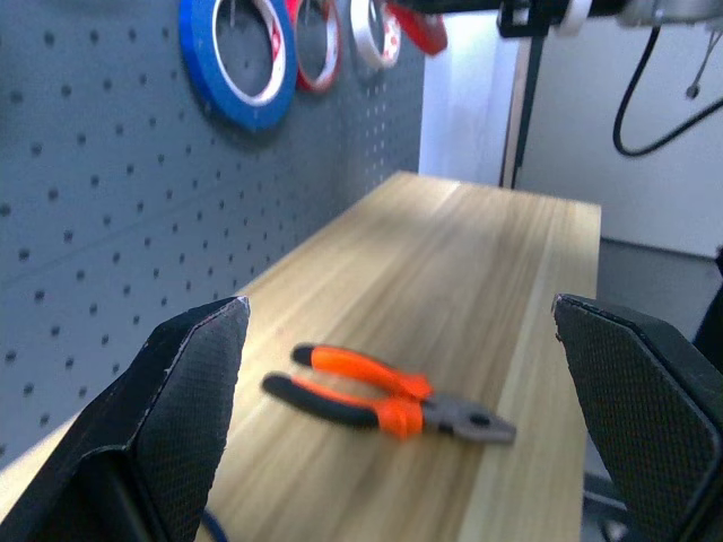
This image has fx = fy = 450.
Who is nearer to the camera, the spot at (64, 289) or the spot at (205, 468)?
the spot at (205, 468)

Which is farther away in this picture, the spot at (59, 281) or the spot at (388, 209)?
the spot at (388, 209)

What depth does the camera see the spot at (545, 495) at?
0.245 m

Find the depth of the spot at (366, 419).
0.268 m

